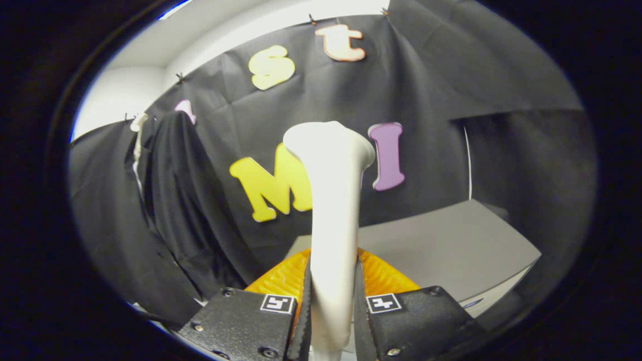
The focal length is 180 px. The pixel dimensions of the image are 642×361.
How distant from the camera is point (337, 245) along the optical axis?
0.367 feet

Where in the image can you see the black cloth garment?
(180, 198)

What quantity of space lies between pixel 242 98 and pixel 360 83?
1.646 feet

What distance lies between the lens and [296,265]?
0.366 ft

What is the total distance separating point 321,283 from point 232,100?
2.806 feet

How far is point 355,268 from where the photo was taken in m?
0.107

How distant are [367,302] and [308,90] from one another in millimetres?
714

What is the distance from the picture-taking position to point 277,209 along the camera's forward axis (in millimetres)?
716

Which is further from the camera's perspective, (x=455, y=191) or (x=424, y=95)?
(x=455, y=191)

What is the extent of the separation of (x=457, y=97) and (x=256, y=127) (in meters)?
0.744

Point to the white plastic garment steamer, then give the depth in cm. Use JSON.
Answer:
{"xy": [333, 210], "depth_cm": 12.4}

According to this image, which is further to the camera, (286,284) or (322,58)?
(322,58)

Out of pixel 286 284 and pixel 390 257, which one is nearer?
pixel 286 284

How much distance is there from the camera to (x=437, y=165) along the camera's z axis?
1.914 ft

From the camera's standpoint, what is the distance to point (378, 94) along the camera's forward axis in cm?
55.9

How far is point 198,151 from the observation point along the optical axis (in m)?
0.325

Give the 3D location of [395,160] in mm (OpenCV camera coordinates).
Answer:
(281, -85, 629)

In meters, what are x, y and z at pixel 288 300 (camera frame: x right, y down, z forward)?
(-0.017, 0.065, 0.064)

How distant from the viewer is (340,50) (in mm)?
523

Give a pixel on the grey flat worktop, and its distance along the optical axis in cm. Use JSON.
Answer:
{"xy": [446, 248], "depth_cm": 25.4}
